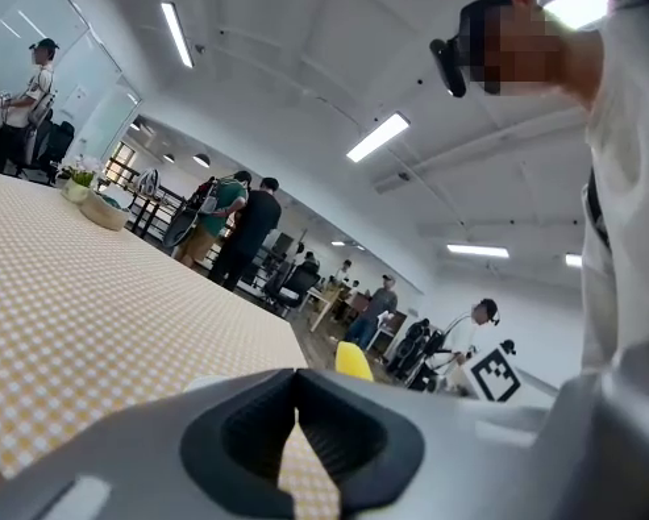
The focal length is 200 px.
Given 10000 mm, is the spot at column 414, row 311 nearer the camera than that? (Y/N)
Y.
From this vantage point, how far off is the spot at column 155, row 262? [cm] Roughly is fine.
Around 52 cm.
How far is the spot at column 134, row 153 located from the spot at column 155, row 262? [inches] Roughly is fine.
Around 264 in.
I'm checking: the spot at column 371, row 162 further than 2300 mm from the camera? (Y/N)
Y.
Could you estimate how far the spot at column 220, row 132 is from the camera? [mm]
Around 3102 mm.
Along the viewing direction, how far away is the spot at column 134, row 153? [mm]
Around 3827 mm.
